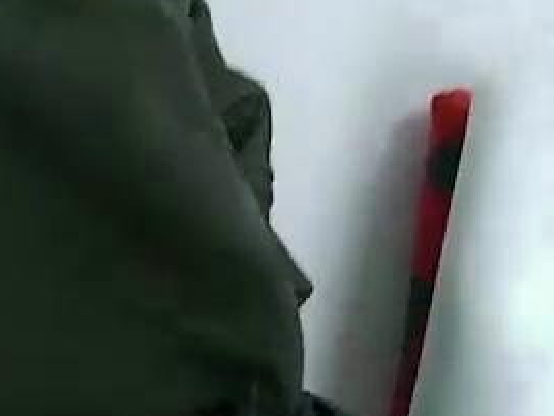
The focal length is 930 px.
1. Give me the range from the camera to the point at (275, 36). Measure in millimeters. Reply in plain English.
Maybe 179 millimetres.
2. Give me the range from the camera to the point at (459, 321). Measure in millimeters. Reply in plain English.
Maybe 141 millimetres.
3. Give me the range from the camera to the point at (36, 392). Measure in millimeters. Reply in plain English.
Maybe 157 millimetres.
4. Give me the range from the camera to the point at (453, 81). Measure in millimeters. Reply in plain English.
Maybe 178 millimetres.
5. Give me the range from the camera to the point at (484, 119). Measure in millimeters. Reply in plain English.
Maybe 149 millimetres.
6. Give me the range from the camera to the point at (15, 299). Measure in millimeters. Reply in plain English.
Maybe 161 millimetres.
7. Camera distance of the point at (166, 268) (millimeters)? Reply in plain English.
Close to 156 millimetres.
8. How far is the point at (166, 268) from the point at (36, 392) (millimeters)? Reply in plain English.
Looks like 30 millimetres.
